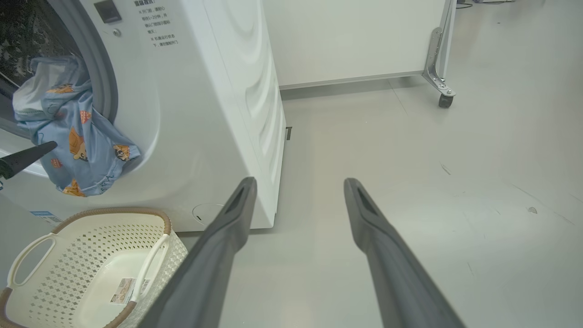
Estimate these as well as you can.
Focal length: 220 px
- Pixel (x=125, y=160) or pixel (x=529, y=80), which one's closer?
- pixel (x=125, y=160)
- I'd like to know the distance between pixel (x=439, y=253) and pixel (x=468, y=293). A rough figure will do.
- 3 inches
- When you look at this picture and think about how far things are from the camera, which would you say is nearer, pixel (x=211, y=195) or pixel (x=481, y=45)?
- pixel (x=211, y=195)
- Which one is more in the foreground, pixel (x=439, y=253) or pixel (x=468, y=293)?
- pixel (x=468, y=293)
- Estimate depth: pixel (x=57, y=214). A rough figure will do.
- 19 inches
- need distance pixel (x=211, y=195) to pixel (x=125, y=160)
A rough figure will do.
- 6 inches
